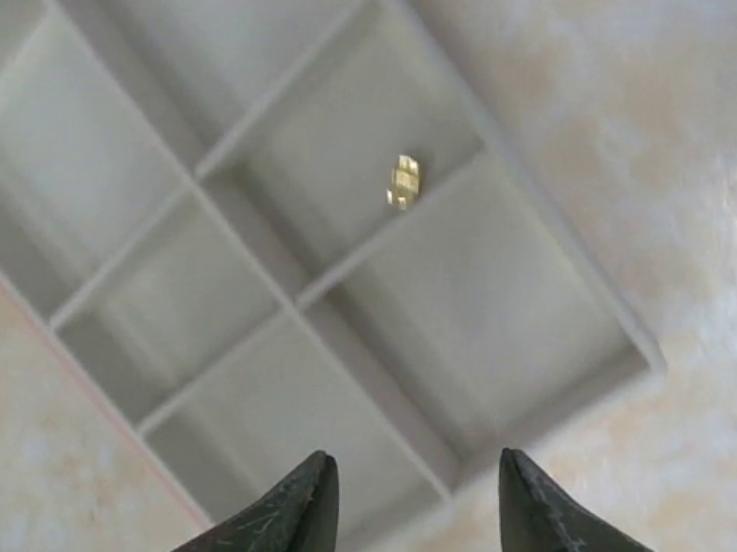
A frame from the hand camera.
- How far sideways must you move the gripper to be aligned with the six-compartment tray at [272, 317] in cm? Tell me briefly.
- Should be 5.2 centimetres left.
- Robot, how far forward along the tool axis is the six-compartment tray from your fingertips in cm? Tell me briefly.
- 8.3 centimetres forward.
